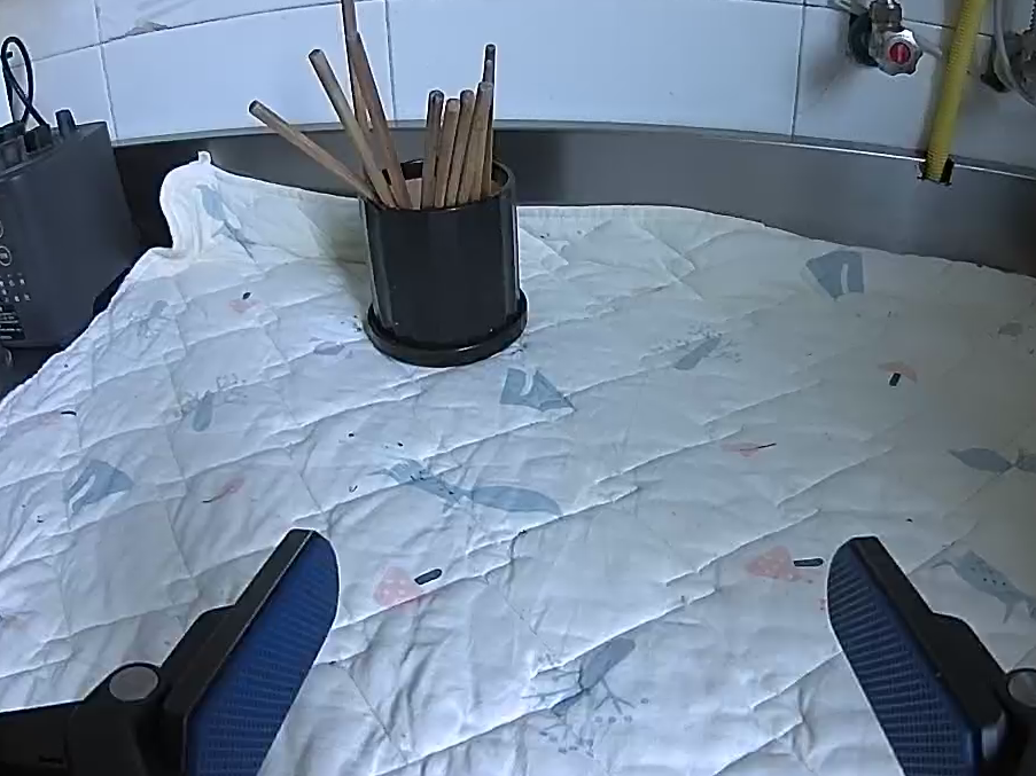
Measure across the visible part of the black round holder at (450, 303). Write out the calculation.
Actual span: about 9.5 cm
Edges: (372, 275), (516, 260)
Apparent span = sqrt((516 - 372)^2 + (275 - 260)^2) = 145 px
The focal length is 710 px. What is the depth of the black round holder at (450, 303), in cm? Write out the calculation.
Distance from the camera = focal length * actual span / apparent span = 710 * 9.5 / 145 = 46.5 cm
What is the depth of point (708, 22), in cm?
49.6
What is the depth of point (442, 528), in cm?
33.9
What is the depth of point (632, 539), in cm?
33.5
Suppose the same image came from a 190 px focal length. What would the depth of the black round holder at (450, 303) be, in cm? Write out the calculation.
Distance from the camera = focal length * actual span / apparent span = 190 * 9.5 / 145 = 12.4 cm
